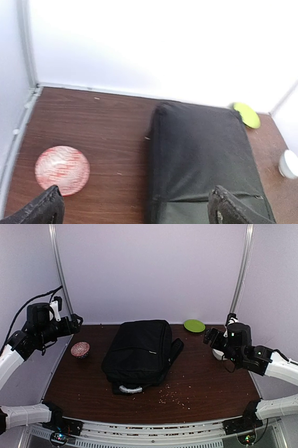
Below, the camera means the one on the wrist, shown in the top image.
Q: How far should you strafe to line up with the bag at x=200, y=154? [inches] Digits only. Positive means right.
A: 5
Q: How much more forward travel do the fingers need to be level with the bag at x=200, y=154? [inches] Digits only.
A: 8
